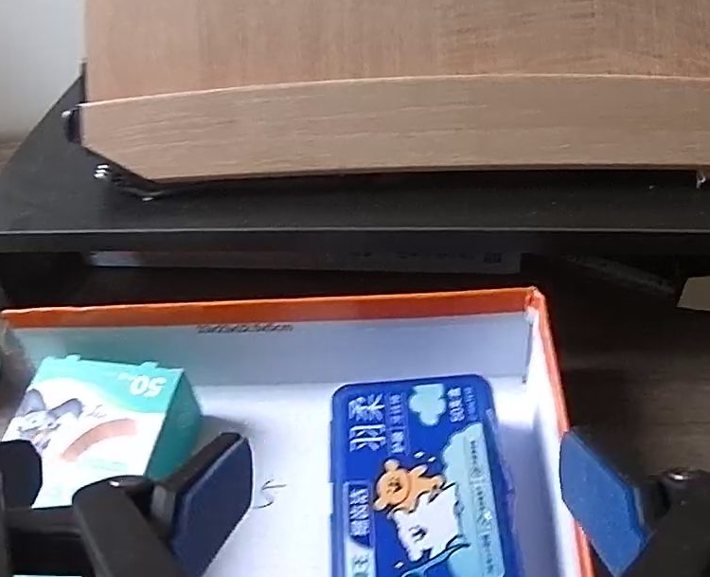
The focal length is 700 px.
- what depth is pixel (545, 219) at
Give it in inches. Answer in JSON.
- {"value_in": 9.7}
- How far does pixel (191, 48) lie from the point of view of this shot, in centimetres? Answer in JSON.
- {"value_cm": 27.8}
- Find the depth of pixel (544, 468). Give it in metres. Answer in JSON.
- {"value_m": 0.241}
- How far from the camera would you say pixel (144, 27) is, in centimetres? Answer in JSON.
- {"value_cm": 27.9}
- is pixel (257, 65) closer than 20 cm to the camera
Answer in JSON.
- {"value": false}
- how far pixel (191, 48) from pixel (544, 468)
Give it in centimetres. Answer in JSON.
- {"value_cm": 21.6}
